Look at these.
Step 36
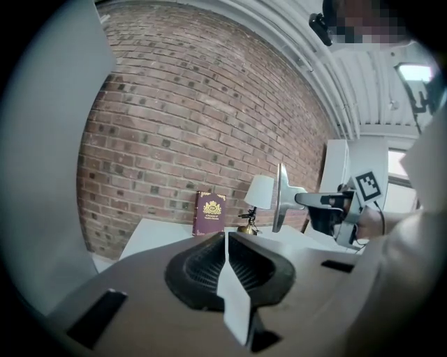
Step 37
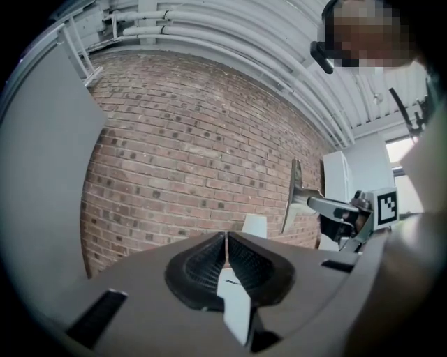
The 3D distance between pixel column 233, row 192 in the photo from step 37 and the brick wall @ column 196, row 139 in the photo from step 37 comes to 40 centimeters.
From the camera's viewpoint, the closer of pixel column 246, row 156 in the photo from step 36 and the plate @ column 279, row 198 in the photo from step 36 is the plate @ column 279, row 198 in the photo from step 36.
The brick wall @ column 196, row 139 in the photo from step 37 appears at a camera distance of 60 centimeters.
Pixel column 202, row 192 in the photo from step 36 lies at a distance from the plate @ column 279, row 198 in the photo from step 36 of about 38 centimeters.
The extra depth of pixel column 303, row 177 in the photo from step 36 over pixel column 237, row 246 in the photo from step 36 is 88 centimeters.
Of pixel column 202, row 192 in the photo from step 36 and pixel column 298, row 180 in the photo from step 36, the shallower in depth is pixel column 202, row 192 in the photo from step 36.
